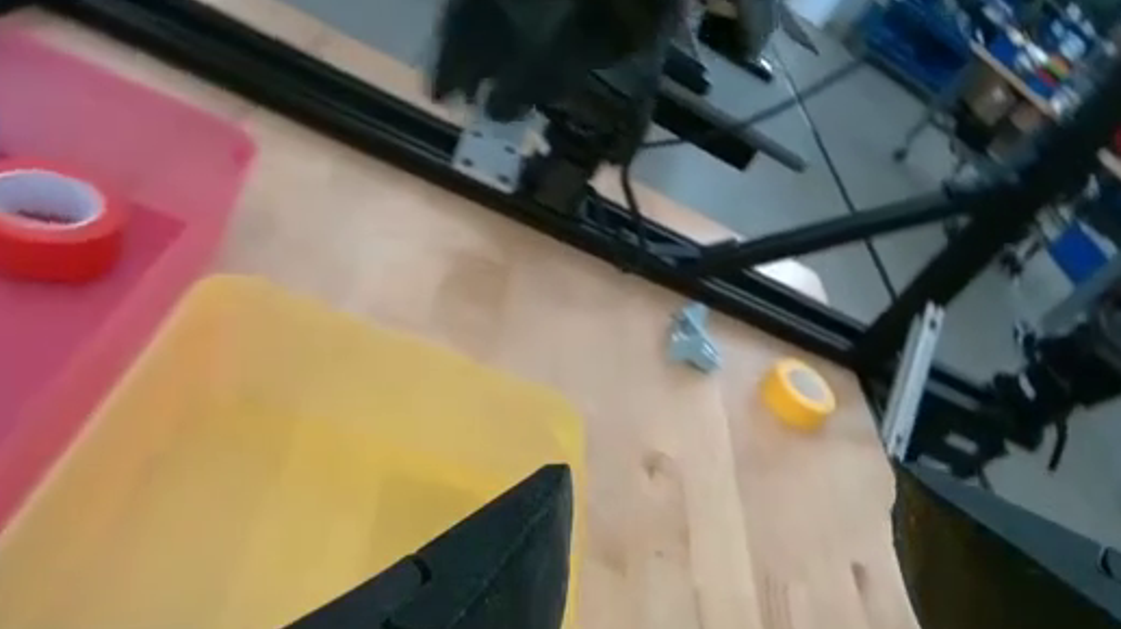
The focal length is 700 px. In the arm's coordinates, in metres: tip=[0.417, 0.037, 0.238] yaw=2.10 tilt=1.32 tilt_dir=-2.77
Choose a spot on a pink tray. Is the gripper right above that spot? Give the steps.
Pink tray: at (57, 335)
Going straight down, the gripper lands: below the picture
Gap right in the picture ≈ -0.198 m
Gap up in the picture ≈ 0.184 m
Picture right, in the arm's axes = (cos(yaw), sin(yaw)) = (cos(2.10), sin(2.10)) = (-0.505, 0.863)
Picture up, in the arm's axes = (-sin(yaw), cos(yaw)) = (-0.863, -0.505)
Move = gap right × picture right + gap up × picture up = -0.198 × (-0.505, 0.863) + 0.184 × (-0.863, -0.505) = (-0.059, -0.264) m
Goal = tip + move = (0.417, 0.037) + (-0.059, -0.264) = (0.358, -0.227) m
Distance to move = √((-0.059)² + (-0.264)²) = 0.271 m
Lined up (within 0.02 m)? 0.271 ≥ 0.02, so no
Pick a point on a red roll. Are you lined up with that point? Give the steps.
Red roll: at (42, 217)
Going straight down, the gripper lands: below the picture
Gap right in the picture ≈ -0.234 m
Gap up in the picture ≈ 0.231 m
Picture right, in the arm's axes = (cos(yaw), sin(yaw)) = (cos(2.10), sin(2.10)) = (-0.505, 0.863)
Picture up, in the arm's axes = (-sin(yaw), cos(yaw)) = (-0.863, -0.505)
Move = gap right × picture right + gap up × picture up = -0.234 × (-0.505, 0.863) + 0.231 × (-0.863, -0.505) = (-0.081, -0.319) m
Goal = tip + move = (0.417, 0.037) + (-0.081, -0.319) = (0.336, -0.282) m
Distance to move = √((-0.081)² + (-0.319)²) = 0.329 m
Lined up (within 0.02 m)? 0.329 ≥ 0.02, so no
